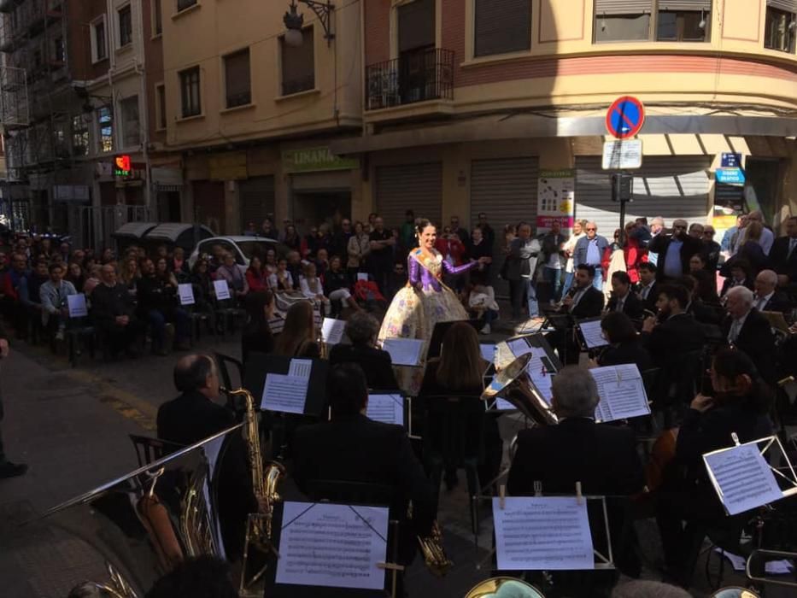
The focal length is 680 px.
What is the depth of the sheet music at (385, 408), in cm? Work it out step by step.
Edges: (366, 409), (404, 409)
Actual size ≈ 23.9 cm
Apparent size = 404 − 366 = 38 px
Distance from the camera = focal length × actual size ÷ apparent size = 680 × 23.9 ÷ 38 = 427.7 cm
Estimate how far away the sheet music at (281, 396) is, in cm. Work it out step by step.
Edges: (262, 391), (306, 397)
Actual size ≈ 30.8 cm
Apparent size = √((306 − 262)² + (397 − 391)²) = 44 px
Distance from the camera = focal length × actual size ÷ apparent size = 680 × 30.8 ÷ 44 = 476.0 cm
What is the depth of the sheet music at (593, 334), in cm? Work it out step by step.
Edges: (587, 320), (596, 348)
Actual size ≈ 27.2 cm
Apparent size = √((596 − 587)² + (348 − 320)²) = 29 px
Distance from the camera = focal length × actual size ÷ apparent size = 680 × 27.2 ÷ 29 = 637.8 cm
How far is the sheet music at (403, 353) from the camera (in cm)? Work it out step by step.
Edges: (382, 348), (423, 350)
Actual size ≈ 33.8 cm
Apparent size = √((423 − 382)² + (350 − 348)²) = 41 px
Distance from the camera = focal length × actual size ÷ apparent size = 680 × 33.8 ÷ 41 = 560.6 cm
